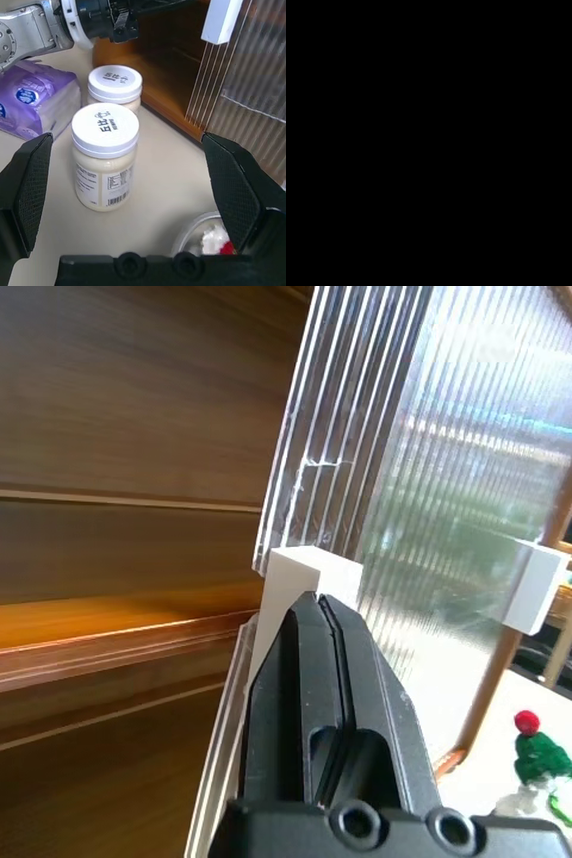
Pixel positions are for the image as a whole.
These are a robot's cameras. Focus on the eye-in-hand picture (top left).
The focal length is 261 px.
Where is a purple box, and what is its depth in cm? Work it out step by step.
Pixel: (24, 97)
Endpoints: (11, 133), (31, 62)
Span in pixels = sqrt((31 - 11)^2 + (133 - 62)^2) = 74 px
Actual span ≈ 9.2 cm
Depth = focal length * actual span / span in pixels = 261 * 9.2 / 74 = 32.4 cm
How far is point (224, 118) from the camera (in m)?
0.284
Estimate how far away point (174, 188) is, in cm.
28.2
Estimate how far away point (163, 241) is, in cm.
23.6
